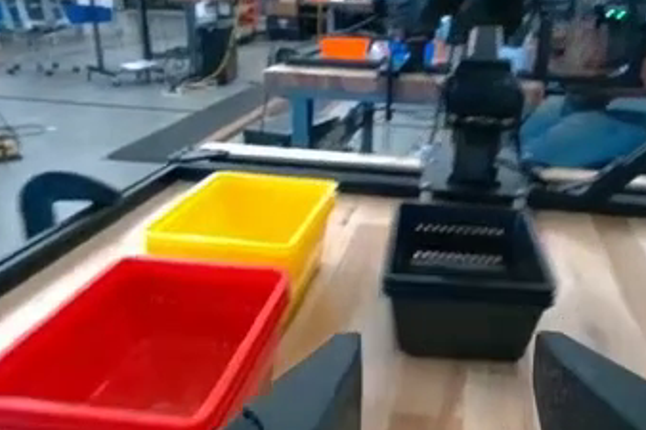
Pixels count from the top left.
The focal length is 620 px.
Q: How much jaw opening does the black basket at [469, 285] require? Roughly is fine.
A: In reality, the black basket at [469, 285] is 4 inches wide.
